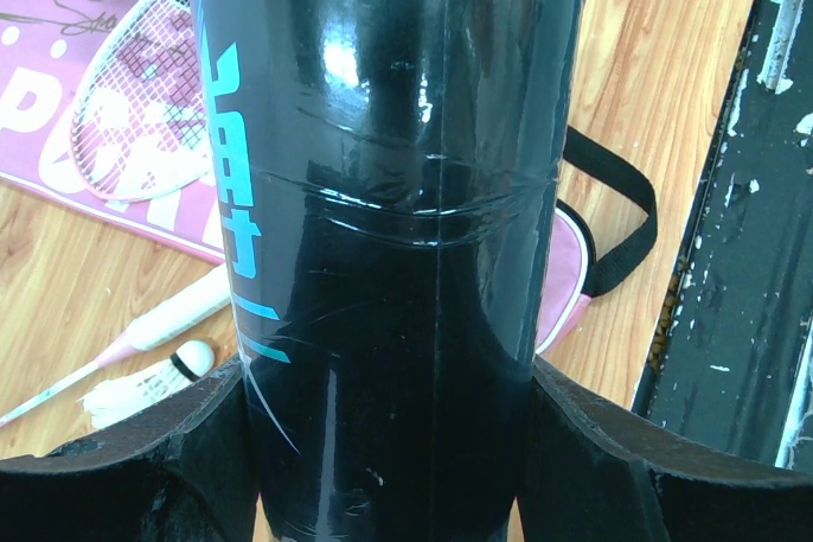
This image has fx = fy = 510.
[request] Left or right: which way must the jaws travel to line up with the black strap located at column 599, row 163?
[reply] right
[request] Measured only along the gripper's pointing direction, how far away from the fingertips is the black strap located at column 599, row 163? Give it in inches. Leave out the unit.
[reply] 6.9
